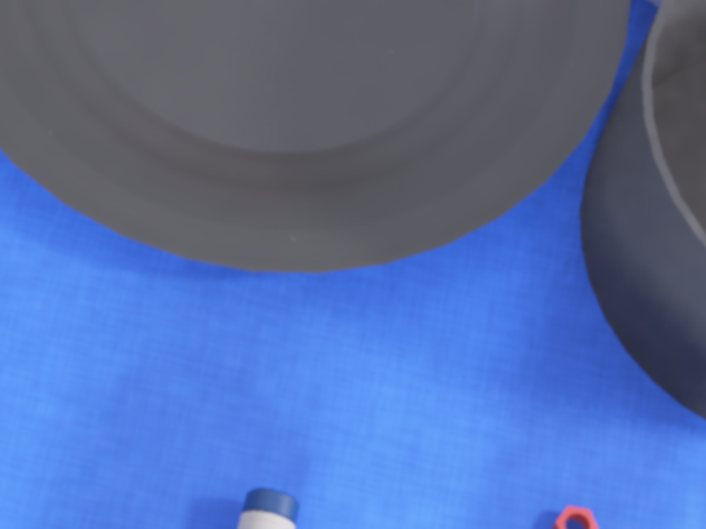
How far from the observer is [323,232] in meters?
0.71

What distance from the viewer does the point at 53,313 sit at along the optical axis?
2.288 feet

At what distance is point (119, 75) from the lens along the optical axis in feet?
2.42

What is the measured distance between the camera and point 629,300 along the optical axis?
701mm

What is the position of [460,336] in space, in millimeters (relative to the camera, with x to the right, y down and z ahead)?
(38, 25, 715)

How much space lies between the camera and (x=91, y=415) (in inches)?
26.91

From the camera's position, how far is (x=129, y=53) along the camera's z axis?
0.74 metres

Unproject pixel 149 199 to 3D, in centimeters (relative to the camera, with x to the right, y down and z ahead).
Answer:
(-7.1, -2.3, 70.4)

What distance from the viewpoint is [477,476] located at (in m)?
0.69

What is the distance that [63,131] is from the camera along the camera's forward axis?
0.71 m

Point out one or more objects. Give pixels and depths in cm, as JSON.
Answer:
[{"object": "nut", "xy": [584, 519], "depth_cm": 68.8}]
